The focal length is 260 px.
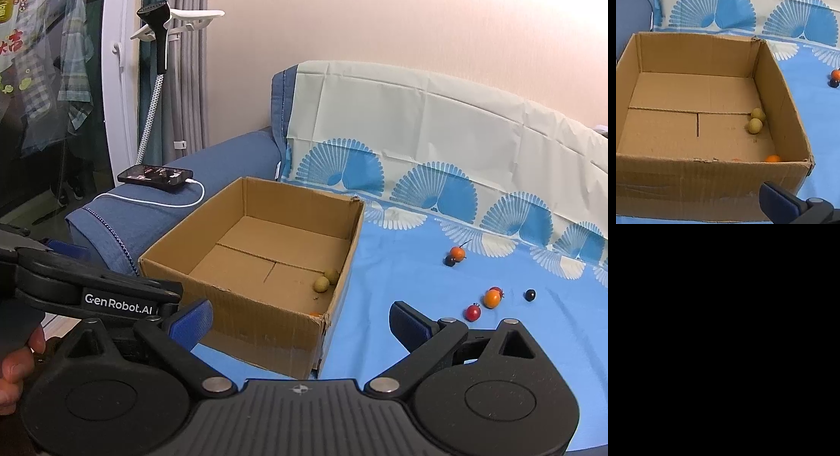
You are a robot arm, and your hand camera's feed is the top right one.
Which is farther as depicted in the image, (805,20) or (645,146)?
(805,20)

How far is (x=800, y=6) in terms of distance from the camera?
782 millimetres

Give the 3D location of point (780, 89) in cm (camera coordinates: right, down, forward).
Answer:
(9.1, -3.9, 44.6)

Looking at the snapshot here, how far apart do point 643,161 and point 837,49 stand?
79.8 centimetres

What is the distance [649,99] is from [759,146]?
0.236 meters

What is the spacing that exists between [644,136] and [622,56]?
150 mm

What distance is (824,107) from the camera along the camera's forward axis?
613mm

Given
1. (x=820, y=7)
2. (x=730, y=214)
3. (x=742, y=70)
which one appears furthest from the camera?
(x=820, y=7)

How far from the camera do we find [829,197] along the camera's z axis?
1.360ft

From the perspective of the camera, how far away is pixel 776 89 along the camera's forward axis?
1.522 feet

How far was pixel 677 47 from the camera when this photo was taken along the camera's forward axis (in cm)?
55.2

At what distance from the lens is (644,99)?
50.9cm

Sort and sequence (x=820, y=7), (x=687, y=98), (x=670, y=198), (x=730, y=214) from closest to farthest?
(x=670, y=198) < (x=730, y=214) < (x=687, y=98) < (x=820, y=7)

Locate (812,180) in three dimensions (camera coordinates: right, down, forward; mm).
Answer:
(155, 119, 442)

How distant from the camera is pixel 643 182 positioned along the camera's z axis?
299mm

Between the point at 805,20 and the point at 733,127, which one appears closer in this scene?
the point at 733,127

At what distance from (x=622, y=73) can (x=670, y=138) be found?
0.477 feet

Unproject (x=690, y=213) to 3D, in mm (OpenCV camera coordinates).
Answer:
(-49, 145, 350)

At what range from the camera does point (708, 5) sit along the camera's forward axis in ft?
2.514

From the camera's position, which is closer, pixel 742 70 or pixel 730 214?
pixel 730 214

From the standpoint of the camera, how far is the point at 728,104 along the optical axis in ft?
1.752

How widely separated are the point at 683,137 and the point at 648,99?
0.125 meters

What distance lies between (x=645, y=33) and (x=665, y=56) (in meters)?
0.071
